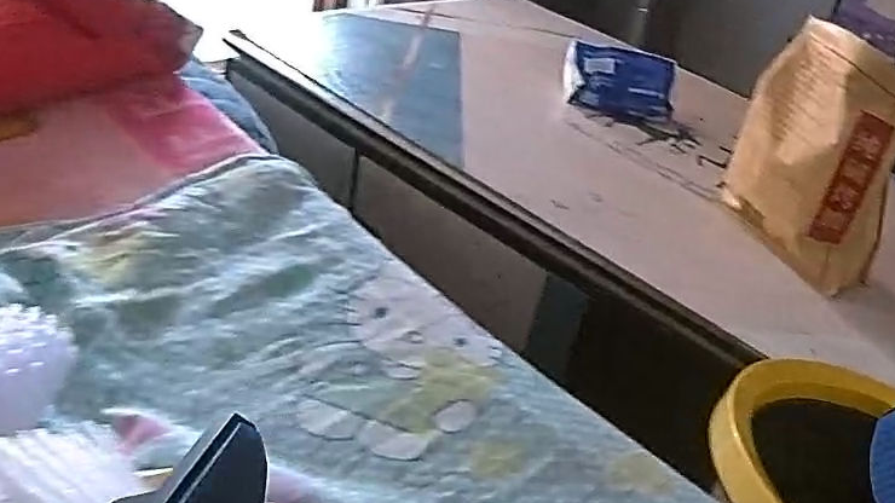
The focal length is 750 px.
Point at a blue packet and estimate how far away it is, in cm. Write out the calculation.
Pixel: (617, 81)
Opposite edges: (565, 74), (671, 88)
Size in pixels = sqrt((671 - 565)^2 + (88 - 74)^2) = 107 px
True size ≈ 15.8 cm
Distance = focal length * true size / size in pixels = 750 * 15.8 / 107 = 110.7 cm
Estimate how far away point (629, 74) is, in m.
1.066
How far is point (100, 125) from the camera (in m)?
0.412
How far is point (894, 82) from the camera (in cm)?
69.4
